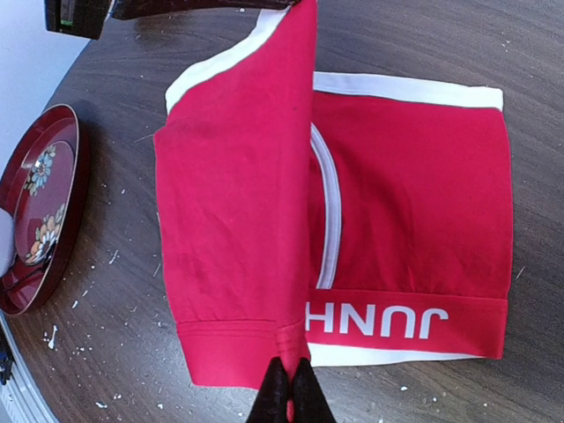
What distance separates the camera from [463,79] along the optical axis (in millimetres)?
187

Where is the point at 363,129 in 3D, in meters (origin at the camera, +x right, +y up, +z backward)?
(0.054, 0.056, -0.198)

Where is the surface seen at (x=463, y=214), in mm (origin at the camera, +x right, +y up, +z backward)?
(109, -3, -162)

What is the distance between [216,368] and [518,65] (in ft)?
1.026

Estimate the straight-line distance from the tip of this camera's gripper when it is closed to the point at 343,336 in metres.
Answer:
0.080

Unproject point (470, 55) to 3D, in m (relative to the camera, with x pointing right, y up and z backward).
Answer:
(0.151, 0.127, -0.191)

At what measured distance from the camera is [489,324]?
0.139 meters

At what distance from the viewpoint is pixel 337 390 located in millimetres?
159

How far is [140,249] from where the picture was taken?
0.767ft

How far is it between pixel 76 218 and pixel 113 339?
0.133 metres

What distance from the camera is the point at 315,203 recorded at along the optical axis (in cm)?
18.8

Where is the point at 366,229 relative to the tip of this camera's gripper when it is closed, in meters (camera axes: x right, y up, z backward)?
(0.047, 0.043, -0.085)

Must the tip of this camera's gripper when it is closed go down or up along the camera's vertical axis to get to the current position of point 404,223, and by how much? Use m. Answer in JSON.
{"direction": "up", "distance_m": 0.046}

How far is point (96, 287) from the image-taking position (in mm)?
241

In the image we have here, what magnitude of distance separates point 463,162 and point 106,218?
12.13 inches

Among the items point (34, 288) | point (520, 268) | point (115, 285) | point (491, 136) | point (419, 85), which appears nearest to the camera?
point (520, 268)

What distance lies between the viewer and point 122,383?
0.673 ft

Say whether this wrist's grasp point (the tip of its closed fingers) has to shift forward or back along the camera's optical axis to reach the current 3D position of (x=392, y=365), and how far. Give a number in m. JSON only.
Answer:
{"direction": "forward", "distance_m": 0.062}

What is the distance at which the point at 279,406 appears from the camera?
6.3 centimetres

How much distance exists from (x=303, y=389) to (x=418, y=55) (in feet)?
0.796

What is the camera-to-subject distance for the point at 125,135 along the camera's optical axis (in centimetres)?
28.4

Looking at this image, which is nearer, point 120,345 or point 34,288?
point 120,345

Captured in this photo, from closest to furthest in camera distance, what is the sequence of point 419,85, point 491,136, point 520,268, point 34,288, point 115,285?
point 520,268 → point 491,136 → point 419,85 → point 115,285 → point 34,288

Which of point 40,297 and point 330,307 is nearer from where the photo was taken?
point 330,307

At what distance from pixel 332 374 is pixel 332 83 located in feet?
0.681

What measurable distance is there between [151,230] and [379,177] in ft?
0.606

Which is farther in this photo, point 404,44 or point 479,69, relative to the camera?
point 404,44
